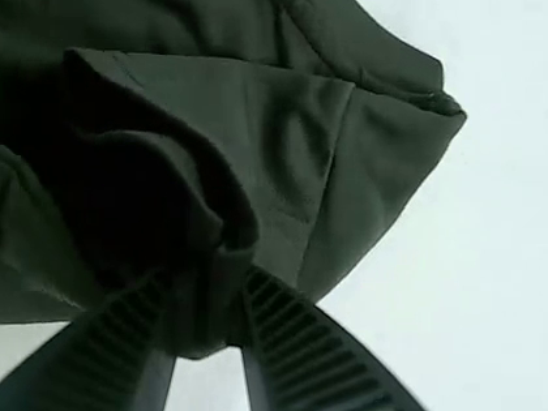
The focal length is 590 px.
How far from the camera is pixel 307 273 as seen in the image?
219mm

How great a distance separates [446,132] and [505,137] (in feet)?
0.12

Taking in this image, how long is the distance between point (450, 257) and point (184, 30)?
136 mm

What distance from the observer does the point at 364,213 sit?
218 mm

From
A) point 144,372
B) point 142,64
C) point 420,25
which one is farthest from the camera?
point 420,25

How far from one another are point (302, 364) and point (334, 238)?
0.12m

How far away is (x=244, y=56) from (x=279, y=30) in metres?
0.02

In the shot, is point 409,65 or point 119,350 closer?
point 119,350

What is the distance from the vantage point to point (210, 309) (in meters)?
0.13

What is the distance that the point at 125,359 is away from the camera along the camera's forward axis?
0.320 feet

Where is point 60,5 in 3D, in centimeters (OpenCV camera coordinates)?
(-6.9, -6.5, 18.6)

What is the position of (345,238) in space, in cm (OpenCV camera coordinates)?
(2.6, 1.2, 21.8)

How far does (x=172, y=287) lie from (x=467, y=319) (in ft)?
0.53

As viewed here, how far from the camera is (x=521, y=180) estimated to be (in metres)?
0.24

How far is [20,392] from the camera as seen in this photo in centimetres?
8.7

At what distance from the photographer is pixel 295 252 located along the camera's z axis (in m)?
0.21

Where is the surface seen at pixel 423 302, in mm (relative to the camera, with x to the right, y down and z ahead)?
(59, 38, 240)

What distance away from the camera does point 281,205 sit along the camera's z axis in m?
0.21

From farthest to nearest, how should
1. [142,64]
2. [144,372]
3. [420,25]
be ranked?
[420,25] → [142,64] → [144,372]

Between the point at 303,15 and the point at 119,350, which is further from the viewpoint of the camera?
the point at 303,15

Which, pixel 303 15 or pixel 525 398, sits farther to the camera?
pixel 525 398

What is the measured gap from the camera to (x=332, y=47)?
0.21 meters
